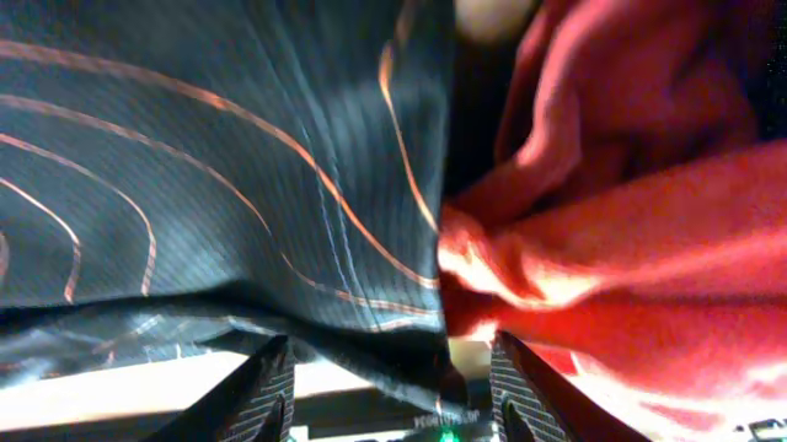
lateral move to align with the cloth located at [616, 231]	4.0 centimeters to the right.
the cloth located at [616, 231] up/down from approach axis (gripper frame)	4.1 centimeters up.
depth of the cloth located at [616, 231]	6.9 centimeters.
